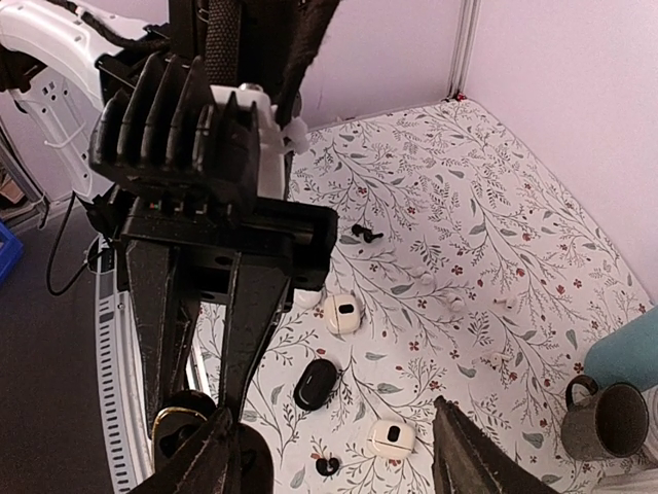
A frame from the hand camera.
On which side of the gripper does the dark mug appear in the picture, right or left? Right
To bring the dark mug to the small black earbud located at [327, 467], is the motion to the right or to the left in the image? Left
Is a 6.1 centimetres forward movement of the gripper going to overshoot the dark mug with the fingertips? No
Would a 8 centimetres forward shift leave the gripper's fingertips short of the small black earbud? Yes
